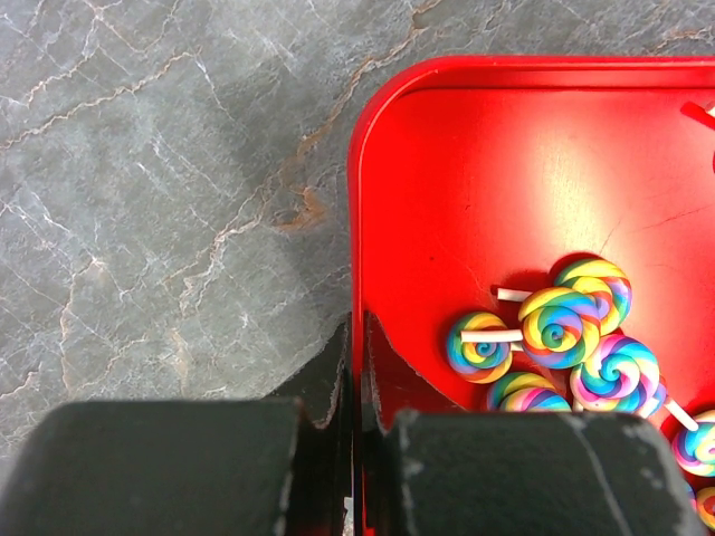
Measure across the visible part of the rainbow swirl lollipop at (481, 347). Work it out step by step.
Actual size ≈ 1.8 cm
Endpoints: (448, 356), (501, 343)
Size in the image = sqrt((501 - 448)^2 + (356 - 343)^2) = 55 px
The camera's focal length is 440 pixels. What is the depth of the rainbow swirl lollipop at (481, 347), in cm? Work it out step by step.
Distance from the camera = focal length * actual size / size in the image = 440 * 1.8 / 55 = 14.4 cm
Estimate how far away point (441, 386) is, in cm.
15.8
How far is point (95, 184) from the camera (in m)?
0.153
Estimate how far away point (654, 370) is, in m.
0.145
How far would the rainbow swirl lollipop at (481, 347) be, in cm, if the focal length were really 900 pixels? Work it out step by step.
Distance from the camera = focal length * actual size / size in the image = 900 * 1.8 / 55 = 29.5 cm
